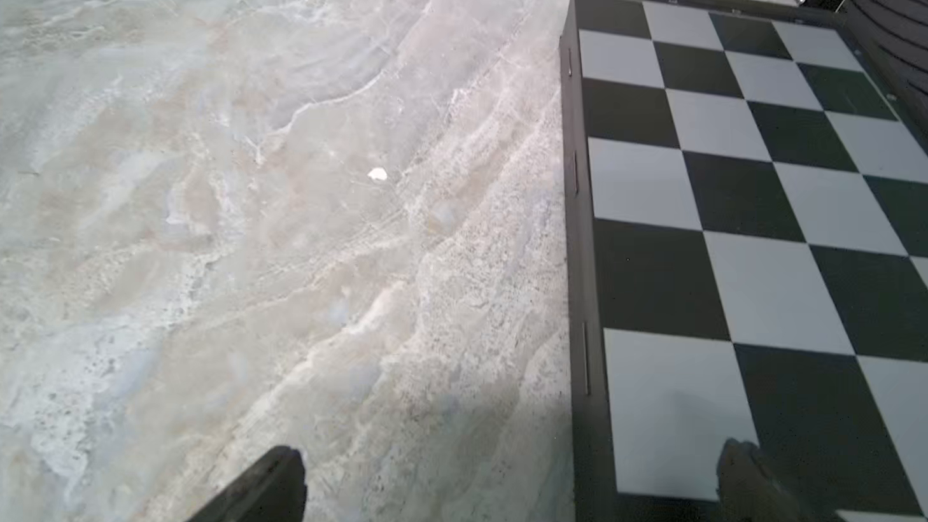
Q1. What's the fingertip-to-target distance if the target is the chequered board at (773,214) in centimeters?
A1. That's about 13.0 cm.

